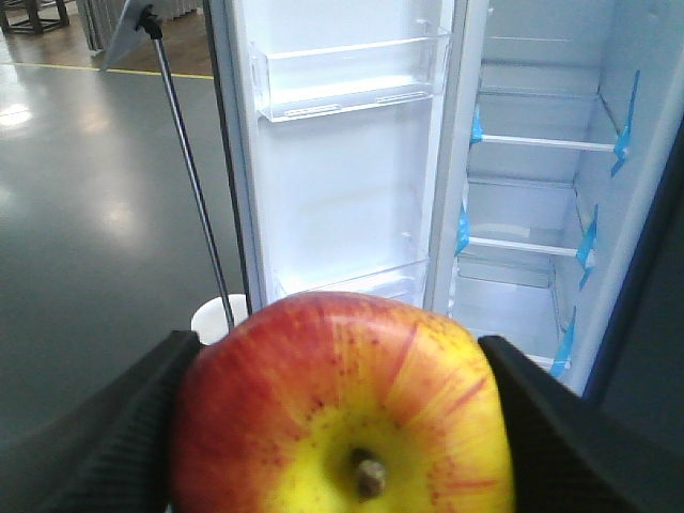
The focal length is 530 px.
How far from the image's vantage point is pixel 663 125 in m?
0.90

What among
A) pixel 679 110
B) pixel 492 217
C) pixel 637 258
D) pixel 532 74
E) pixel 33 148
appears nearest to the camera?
pixel 679 110

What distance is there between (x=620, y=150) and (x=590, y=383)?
0.52 m

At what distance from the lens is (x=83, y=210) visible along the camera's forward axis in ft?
8.81

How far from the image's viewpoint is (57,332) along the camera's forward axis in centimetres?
194.9

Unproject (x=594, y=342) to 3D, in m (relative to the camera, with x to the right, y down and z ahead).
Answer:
(0.557, 0.223, 1.165)

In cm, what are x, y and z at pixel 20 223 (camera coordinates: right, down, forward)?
(-153.5, -8.1, 259.4)

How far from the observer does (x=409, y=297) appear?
40.12 inches

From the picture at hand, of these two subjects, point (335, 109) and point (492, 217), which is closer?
point (335, 109)

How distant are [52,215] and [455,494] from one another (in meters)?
2.94

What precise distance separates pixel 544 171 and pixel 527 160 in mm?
57

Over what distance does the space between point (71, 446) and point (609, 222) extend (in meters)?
1.19

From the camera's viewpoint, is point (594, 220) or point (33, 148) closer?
point (594, 220)

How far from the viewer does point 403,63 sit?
80.5cm

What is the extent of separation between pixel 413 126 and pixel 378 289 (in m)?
0.30

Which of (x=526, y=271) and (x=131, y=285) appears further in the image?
(x=131, y=285)

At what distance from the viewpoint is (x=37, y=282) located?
2.20 m

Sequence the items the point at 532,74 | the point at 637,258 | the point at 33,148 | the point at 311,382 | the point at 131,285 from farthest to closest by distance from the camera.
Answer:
1. the point at 33,148
2. the point at 131,285
3. the point at 532,74
4. the point at 637,258
5. the point at 311,382

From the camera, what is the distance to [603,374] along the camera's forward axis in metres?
1.15

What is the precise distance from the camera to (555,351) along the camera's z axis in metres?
1.35

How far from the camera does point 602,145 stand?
41.86 inches

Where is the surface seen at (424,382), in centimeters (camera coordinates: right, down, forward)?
(1.5, 2.5, 9.4)

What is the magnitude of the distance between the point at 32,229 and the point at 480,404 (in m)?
2.87
